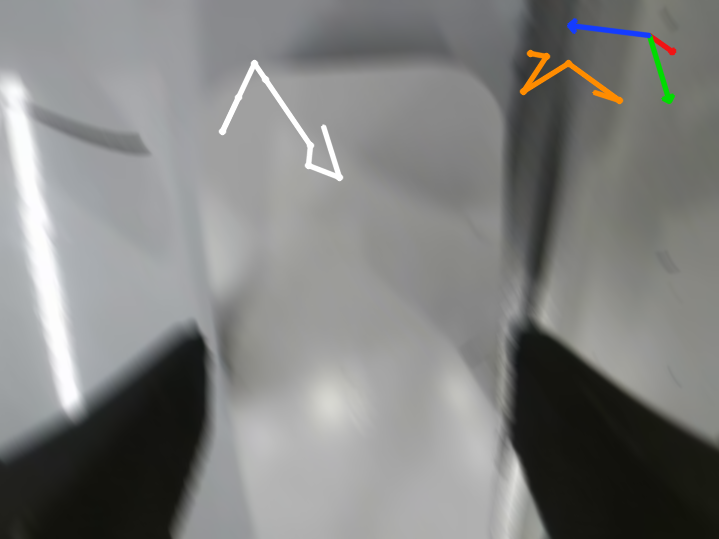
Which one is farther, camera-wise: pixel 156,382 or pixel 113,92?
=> pixel 113,92
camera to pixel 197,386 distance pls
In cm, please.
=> approx. 11.0 cm
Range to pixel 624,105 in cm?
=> approx. 13.3 cm
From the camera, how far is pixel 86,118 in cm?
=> approx. 13.7 cm
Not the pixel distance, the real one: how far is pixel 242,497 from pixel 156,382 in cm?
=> approx. 11.4 cm
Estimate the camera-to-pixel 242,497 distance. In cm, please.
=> approx. 18.7 cm
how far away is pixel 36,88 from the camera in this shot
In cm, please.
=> approx. 13.4 cm
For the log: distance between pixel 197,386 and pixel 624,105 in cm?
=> approx. 11.6 cm
